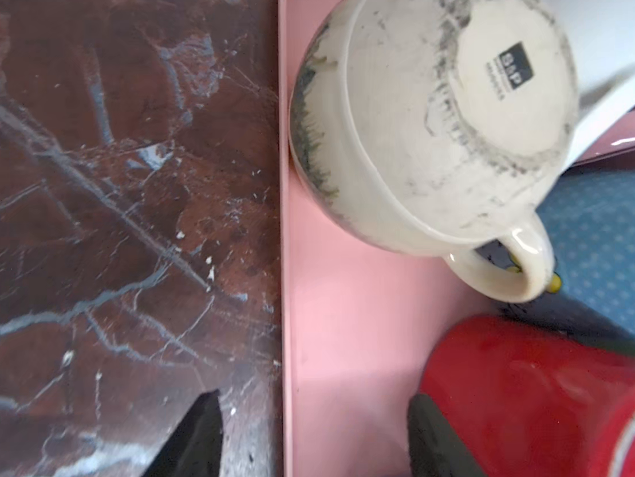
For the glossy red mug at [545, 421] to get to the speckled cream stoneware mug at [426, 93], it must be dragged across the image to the left.
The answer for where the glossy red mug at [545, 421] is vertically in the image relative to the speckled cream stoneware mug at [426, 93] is down.
